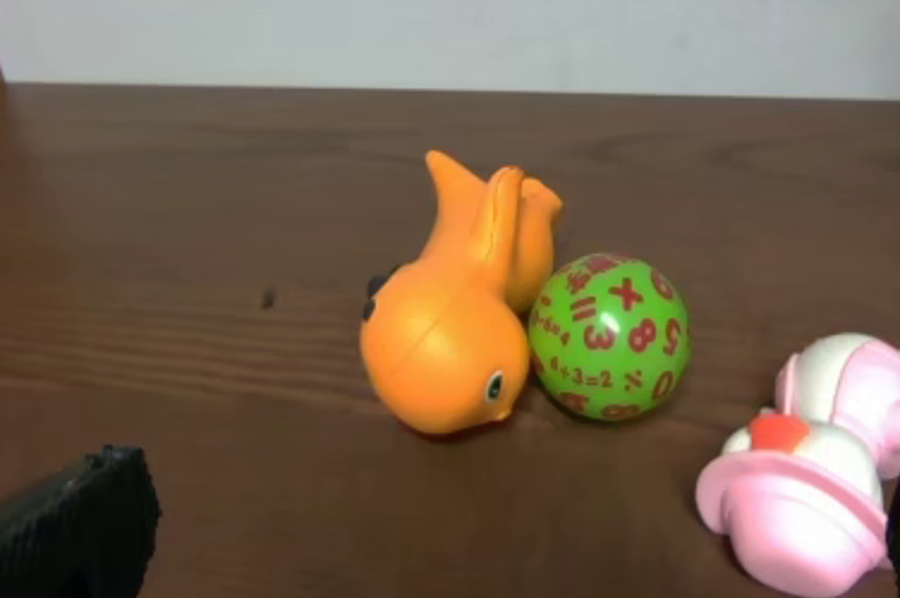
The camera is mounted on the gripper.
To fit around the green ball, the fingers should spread 62 millimeters.
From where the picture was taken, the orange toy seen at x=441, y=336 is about 295 millimeters away.
